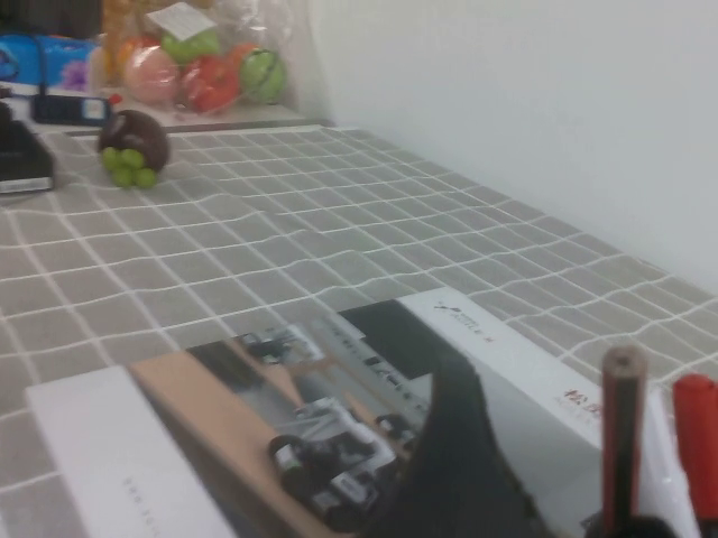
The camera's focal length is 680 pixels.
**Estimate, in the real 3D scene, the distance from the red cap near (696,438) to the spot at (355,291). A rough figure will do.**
about 344 millimetres

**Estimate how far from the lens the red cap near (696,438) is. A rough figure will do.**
about 204 millimetres

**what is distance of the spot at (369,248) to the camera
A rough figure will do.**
about 616 millimetres

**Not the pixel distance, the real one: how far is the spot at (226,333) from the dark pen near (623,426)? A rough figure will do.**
about 338 millimetres

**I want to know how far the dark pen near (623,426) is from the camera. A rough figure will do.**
about 141 millimetres

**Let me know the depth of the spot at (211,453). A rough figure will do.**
about 315 millimetres

